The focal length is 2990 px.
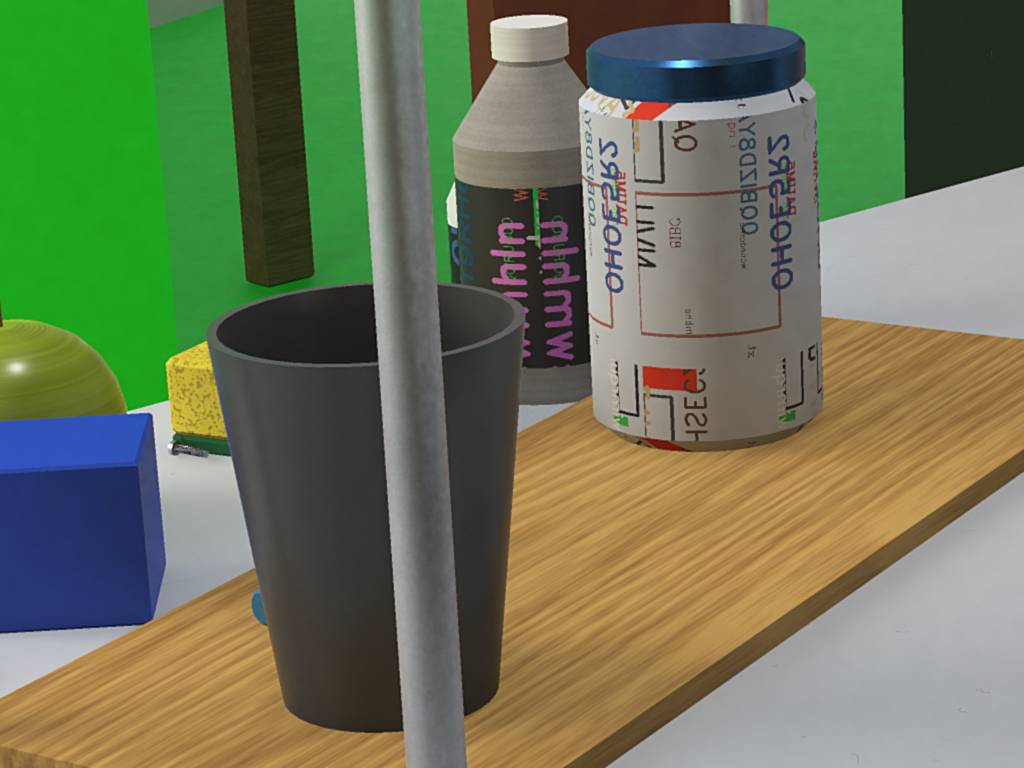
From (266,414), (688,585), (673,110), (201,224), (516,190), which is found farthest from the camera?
(201,224)

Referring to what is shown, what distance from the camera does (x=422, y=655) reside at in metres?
0.746

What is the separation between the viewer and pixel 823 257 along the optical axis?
53.97 inches

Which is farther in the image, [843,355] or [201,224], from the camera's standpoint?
[201,224]

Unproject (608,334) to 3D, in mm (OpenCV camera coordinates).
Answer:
(35, -18, 1078)

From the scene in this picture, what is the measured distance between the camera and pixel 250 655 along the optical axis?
908 millimetres

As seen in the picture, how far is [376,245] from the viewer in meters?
0.719

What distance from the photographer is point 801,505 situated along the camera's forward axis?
1015mm

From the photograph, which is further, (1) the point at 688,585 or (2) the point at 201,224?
(2) the point at 201,224

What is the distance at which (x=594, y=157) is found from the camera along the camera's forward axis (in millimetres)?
1063

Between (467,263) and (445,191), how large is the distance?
321.1 cm

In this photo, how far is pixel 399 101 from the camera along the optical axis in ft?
2.318

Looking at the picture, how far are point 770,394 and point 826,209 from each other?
3.101 meters

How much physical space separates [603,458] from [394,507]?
0.343 meters

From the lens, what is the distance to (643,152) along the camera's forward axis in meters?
1.045

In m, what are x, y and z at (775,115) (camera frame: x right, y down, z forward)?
(0.092, -0.094, 1.044)

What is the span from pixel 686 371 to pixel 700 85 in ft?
0.336
